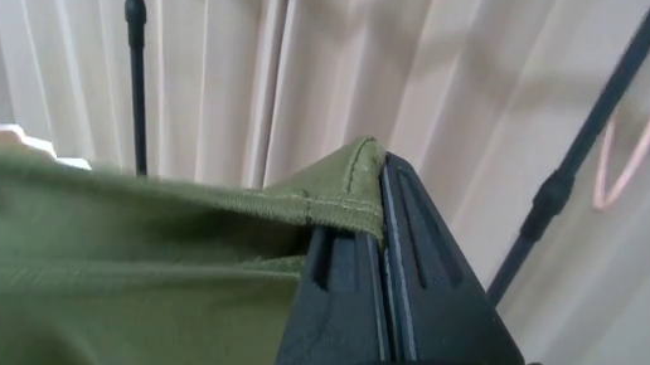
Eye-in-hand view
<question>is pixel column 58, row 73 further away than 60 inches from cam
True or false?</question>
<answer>False</answer>
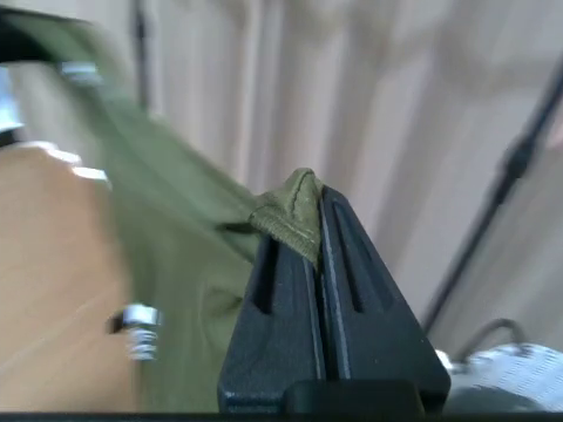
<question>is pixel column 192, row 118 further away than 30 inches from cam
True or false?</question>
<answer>True</answer>
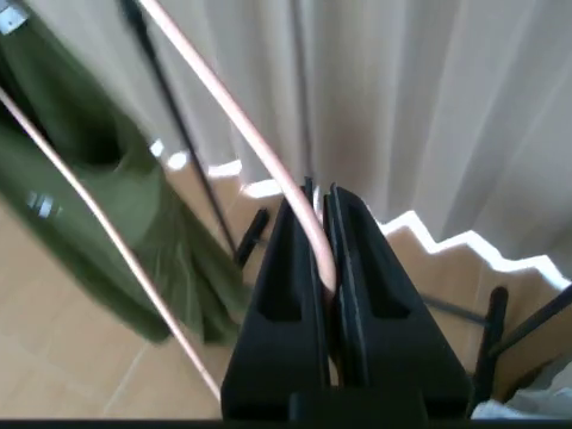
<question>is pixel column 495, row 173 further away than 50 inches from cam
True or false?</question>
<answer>False</answer>
